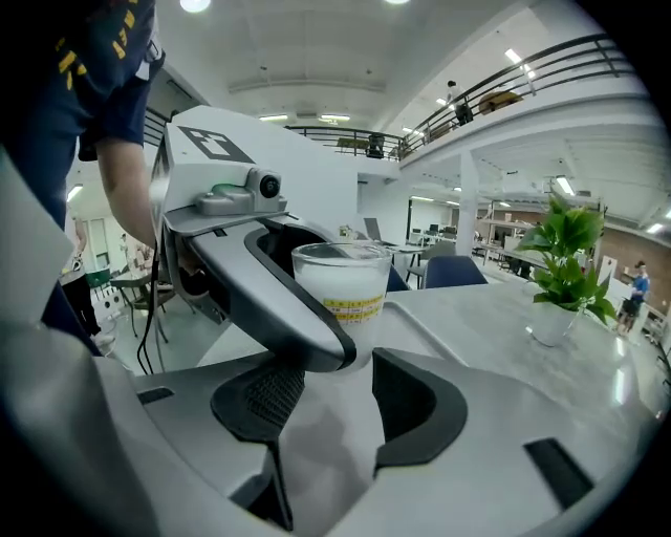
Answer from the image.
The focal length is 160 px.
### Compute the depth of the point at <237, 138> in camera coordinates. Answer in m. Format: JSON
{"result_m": 1.97}

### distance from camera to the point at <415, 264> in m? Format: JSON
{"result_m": 2.00}

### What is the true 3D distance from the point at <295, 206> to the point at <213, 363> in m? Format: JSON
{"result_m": 2.78}

